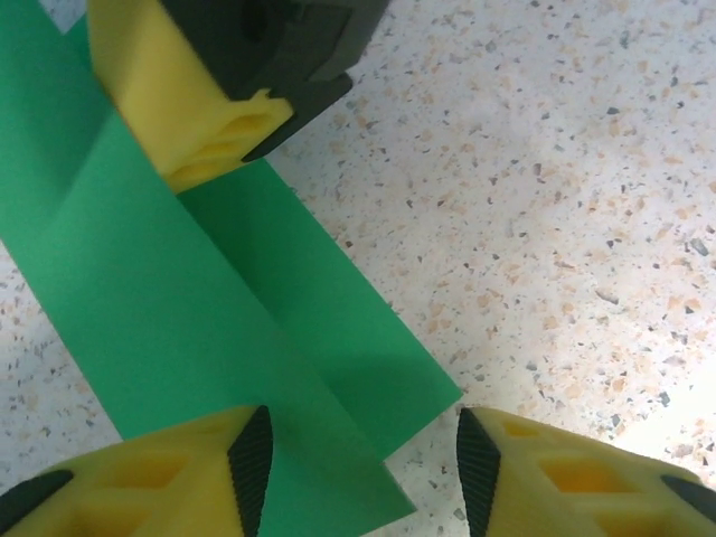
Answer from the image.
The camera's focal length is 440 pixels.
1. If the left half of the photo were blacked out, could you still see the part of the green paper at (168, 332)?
No.
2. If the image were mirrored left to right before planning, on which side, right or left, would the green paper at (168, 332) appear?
Right.
